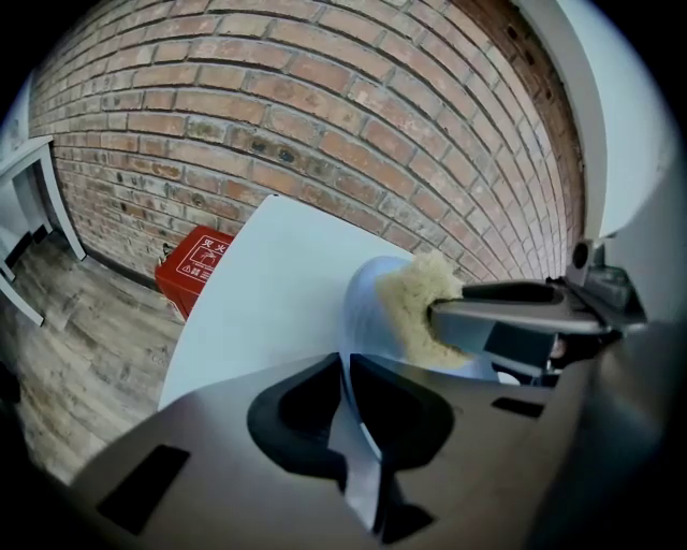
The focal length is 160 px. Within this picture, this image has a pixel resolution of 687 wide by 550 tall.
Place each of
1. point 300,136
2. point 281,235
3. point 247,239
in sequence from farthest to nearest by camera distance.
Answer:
point 300,136, point 281,235, point 247,239

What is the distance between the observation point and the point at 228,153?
0.261m

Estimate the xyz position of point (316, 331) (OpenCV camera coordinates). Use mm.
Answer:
(-23, 46, 131)

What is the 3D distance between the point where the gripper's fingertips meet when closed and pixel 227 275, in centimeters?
11.7

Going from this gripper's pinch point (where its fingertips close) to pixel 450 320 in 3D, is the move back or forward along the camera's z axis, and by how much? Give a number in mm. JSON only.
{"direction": "back", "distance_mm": 22}

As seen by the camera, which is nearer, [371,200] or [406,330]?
[406,330]

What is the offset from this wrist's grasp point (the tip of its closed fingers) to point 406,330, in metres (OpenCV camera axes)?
(0.038, -0.014, 0.001)

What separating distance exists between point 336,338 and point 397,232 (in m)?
0.382

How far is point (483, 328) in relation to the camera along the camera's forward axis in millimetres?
69

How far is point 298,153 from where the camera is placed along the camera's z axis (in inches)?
11.18

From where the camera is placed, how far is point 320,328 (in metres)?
0.135

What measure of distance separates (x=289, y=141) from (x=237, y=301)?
33.2cm

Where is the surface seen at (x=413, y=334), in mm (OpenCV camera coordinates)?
(51, 42, 109)

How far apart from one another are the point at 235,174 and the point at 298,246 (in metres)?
0.303

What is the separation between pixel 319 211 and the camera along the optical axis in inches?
10.27

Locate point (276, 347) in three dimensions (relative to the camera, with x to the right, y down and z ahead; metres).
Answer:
(-0.048, 0.052, 0.107)

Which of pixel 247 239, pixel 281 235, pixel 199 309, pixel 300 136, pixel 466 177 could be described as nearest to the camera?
pixel 199 309

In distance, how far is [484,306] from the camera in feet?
0.245

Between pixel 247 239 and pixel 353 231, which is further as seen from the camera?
pixel 353 231

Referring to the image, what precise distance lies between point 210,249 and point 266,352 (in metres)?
0.406

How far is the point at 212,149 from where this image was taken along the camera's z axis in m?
0.248

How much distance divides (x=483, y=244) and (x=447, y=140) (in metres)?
0.394

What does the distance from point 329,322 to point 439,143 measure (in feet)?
1.381

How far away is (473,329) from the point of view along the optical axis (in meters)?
0.074

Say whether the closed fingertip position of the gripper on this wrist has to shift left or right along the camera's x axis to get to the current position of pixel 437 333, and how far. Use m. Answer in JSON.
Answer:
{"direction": "right", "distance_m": 0.056}

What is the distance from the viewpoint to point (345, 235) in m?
0.251

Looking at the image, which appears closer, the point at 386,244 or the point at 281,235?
the point at 281,235
